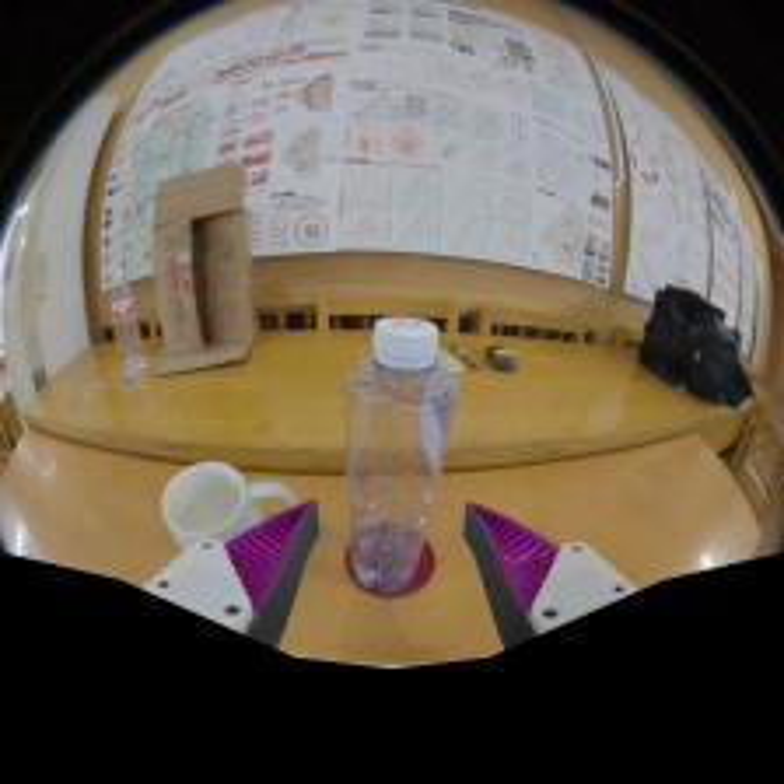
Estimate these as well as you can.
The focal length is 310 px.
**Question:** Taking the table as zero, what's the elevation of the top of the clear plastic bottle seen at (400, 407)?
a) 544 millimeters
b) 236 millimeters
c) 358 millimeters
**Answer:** b)

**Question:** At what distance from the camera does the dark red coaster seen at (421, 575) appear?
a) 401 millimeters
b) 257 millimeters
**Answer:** b)

